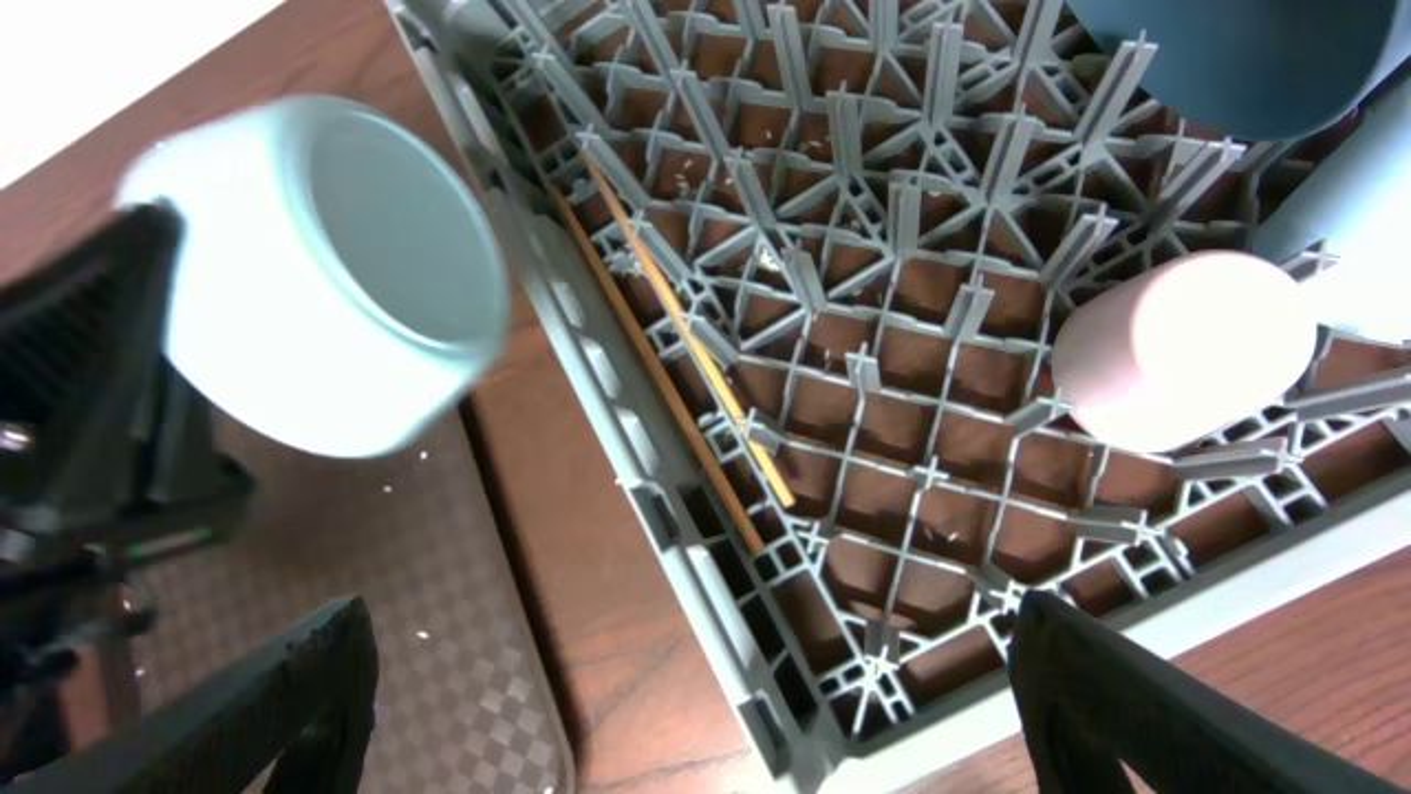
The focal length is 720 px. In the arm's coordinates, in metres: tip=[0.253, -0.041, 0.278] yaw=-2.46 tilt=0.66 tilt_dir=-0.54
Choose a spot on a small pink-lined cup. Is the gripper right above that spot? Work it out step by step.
Small pink-lined cup: pixel (1182, 351)
Going straight down, the gripper lands at: (842, 560)
Error right in the picture ≈ 0.127 m
Error up in the picture ≈ 0.077 m
Picture right, in the arm's axes = (cos(yaw), sin(yaw)) = (cos(-2.46), sin(-2.46)) = (-0.777, -0.630)
Picture up, in the arm's axes = (-sin(yaw), cos(yaw)) = (0.630, -0.777)
Move = error right * picture right + error up * picture up = 0.127 * (-0.777, -0.630) + 0.077 * (0.630, -0.777) = (-0.050, -0.140) m
Target = tip + move = (0.253, -0.041) + (-0.050, -0.140) = (0.203, -0.181) m
Distance to move = sqrt((-0.050)^2 + (-0.140)^2) = 0.149 m
Lined up (within 0.02 m)? 0.149 >= 0.02, so no
